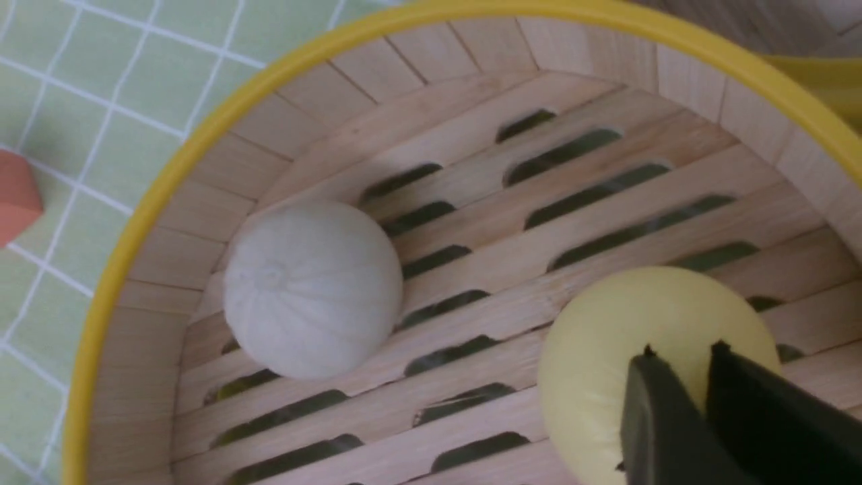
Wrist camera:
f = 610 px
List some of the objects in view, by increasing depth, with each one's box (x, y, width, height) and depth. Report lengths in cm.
bamboo steamer basket: [63, 0, 799, 485]; 18.1 cm
red block: [0, 151, 43, 96]; 28.5 cm

